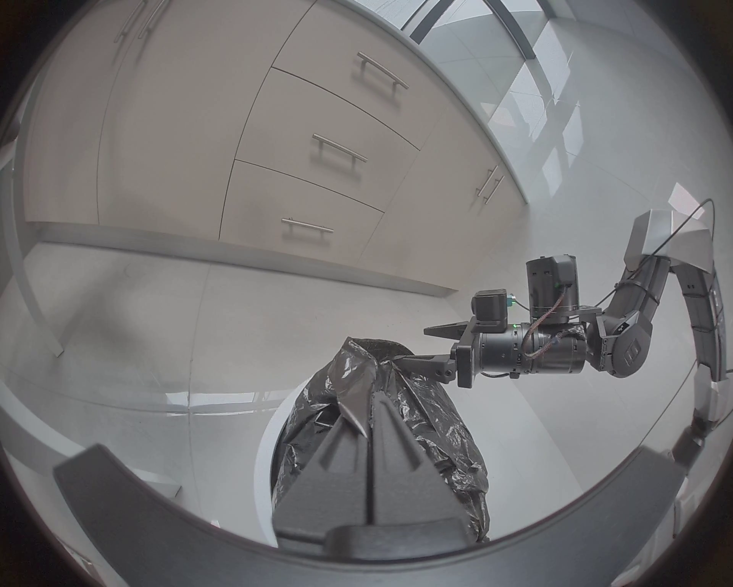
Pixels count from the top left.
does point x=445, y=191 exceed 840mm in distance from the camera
nope

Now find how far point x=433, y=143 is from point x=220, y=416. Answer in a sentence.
Measured in 3D, the distance from point x=220, y=416 to point x=433, y=143 is 854mm.

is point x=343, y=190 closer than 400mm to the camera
nope

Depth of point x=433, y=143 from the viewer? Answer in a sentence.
From the look of it, point x=433, y=143 is 495mm from the camera.

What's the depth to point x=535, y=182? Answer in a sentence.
Point x=535, y=182 sits 802mm from the camera.

